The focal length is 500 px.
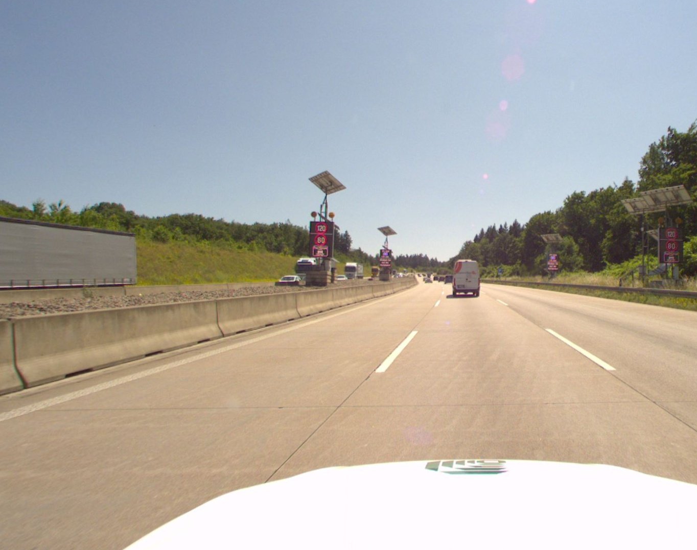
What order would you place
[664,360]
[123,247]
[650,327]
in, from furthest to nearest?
[123,247] → [650,327] → [664,360]

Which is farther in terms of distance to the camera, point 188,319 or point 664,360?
point 188,319

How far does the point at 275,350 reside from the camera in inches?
446

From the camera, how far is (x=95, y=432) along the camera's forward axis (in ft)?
19.3

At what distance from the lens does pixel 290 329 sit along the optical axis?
16.2 m

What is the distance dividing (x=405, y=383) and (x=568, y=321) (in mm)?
9867

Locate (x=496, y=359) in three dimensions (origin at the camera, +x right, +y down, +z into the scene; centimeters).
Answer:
(273, 153, 867)

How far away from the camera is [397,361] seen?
900cm

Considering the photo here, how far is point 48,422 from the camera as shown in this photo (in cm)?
645

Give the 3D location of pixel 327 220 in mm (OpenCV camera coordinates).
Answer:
(-933, -3191, 30557)

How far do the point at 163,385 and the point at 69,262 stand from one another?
21.9m

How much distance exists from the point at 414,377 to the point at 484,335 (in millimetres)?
5249

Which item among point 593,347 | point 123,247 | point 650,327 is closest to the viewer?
point 593,347

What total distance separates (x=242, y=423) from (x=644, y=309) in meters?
18.8

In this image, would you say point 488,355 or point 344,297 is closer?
point 488,355

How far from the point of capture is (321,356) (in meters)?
10.2

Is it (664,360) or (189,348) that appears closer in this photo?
(664,360)

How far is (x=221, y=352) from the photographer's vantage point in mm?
11596

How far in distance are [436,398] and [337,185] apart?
2454 centimetres

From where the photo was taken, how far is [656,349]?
8.82 m

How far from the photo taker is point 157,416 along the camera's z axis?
247 inches

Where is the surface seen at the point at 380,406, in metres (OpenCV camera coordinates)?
(0.43, 1.53, 5.94)

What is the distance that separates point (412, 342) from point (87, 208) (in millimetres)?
55099
